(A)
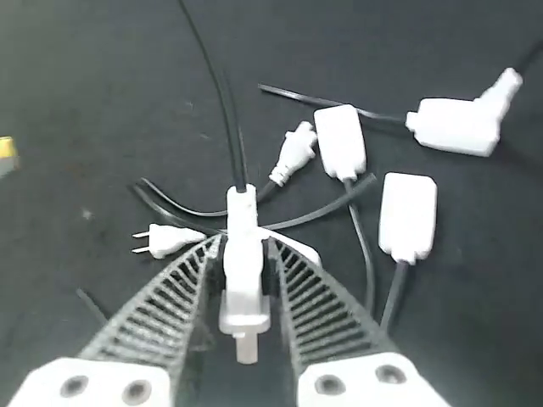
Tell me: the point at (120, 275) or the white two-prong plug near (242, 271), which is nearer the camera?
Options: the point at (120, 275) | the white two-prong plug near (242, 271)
the white two-prong plug near (242, 271)
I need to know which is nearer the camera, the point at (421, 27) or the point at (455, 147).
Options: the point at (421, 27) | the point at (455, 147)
the point at (455, 147)
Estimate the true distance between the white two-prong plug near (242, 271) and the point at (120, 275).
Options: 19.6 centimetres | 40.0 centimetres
19.6 centimetres
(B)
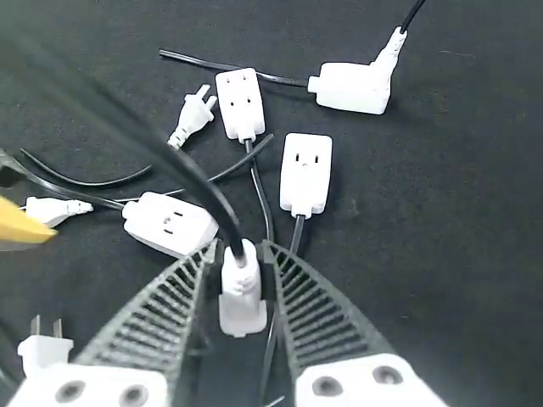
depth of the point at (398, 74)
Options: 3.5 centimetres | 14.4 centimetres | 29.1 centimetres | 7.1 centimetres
29.1 centimetres
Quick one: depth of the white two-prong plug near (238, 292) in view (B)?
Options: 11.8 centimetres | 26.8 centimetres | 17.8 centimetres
11.8 centimetres
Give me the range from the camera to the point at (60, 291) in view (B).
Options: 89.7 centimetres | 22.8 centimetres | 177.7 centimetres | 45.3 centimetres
22.8 centimetres
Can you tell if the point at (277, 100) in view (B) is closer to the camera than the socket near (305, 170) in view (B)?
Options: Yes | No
No
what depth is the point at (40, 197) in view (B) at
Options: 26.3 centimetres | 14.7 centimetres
26.3 centimetres
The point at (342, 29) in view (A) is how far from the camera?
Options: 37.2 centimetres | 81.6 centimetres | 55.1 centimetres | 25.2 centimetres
37.2 centimetres
